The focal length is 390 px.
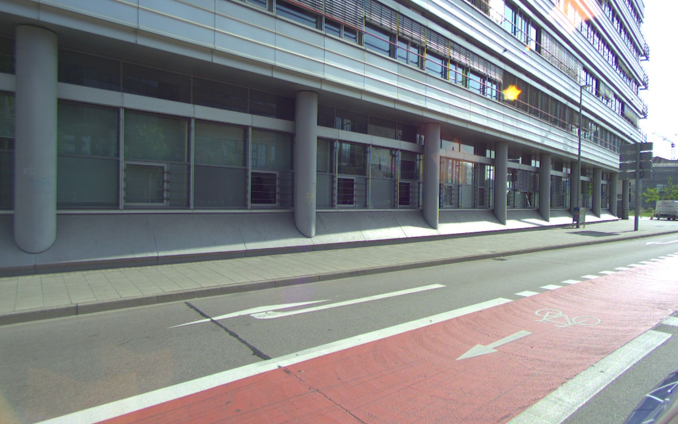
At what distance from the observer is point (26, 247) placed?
7.08 metres

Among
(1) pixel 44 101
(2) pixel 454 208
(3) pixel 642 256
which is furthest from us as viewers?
(2) pixel 454 208

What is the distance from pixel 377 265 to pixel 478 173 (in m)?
11.8

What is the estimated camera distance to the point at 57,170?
7.98 m

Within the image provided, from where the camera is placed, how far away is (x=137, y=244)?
8213 millimetres

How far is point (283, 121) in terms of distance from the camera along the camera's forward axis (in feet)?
35.9

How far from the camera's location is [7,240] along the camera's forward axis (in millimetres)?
7094

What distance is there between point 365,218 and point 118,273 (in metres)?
7.50

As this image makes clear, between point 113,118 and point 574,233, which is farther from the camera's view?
point 574,233

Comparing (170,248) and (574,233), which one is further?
(574,233)

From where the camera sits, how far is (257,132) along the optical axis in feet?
35.8

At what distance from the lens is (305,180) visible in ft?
35.4

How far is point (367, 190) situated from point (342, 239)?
2500mm

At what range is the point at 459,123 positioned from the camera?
49.1 feet

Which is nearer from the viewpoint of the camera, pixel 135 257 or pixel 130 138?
pixel 135 257

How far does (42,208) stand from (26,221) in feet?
1.05

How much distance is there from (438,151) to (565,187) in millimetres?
17979

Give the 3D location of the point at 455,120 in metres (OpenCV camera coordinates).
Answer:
(4.47, -3.39, 14.76)

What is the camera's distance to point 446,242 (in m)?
13.4

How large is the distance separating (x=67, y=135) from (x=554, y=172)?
26.1 meters

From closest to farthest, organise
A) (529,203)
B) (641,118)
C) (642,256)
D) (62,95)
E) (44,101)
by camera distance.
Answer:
(44,101), (62,95), (642,256), (529,203), (641,118)

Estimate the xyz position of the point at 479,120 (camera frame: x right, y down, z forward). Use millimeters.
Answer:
(5740, -3600, 15731)

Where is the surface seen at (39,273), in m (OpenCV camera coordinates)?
(-5.32, 1.05, 7.05)
